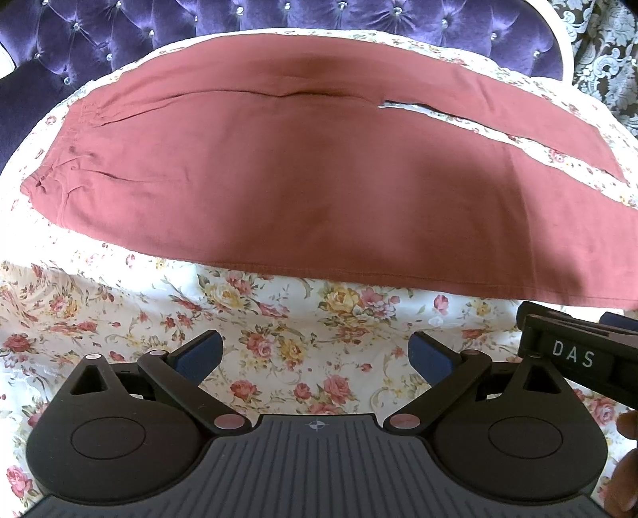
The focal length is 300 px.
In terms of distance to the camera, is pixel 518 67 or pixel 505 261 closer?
pixel 505 261

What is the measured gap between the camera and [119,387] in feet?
0.21

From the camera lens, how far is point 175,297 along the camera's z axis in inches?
8.60

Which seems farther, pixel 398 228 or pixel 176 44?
pixel 176 44

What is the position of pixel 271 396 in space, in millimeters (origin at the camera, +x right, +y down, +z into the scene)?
(-33, 93, 195)

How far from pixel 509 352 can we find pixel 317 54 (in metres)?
0.38

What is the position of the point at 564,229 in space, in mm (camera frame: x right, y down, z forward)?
(232, -35, 204)

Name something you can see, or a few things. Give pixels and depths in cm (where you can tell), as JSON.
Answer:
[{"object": "floral sheet", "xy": [278, 342], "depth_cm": 20.6}, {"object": "pants", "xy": [278, 171], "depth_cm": 23.0}, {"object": "gathered waistband", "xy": [60, 159]}]

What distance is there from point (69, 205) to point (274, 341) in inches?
9.92

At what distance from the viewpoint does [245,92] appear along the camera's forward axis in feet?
0.91

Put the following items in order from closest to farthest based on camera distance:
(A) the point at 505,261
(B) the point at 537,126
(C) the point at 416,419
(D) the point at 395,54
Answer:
(C) the point at 416,419 → (A) the point at 505,261 → (B) the point at 537,126 → (D) the point at 395,54

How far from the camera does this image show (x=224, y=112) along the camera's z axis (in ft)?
0.85

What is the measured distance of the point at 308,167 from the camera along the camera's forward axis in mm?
230

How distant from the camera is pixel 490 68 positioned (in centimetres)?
35.6

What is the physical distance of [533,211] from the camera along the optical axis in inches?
8.36

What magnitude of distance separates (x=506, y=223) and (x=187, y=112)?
32.6 cm

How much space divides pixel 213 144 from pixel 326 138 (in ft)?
0.34

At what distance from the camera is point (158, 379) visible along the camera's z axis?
0.240 feet
